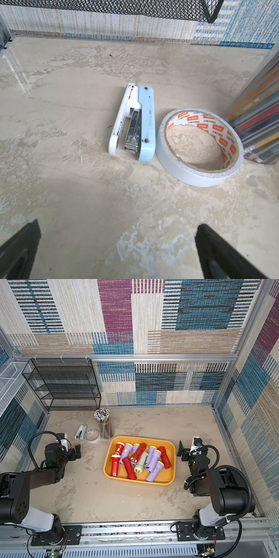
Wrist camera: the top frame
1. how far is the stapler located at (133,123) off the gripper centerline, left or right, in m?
right 0.016 metres
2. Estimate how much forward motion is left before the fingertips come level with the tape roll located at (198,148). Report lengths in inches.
4.5 inches
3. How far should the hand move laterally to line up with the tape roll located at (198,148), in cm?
right 9.7 centimetres
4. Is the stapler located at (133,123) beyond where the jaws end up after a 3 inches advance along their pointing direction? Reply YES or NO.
YES
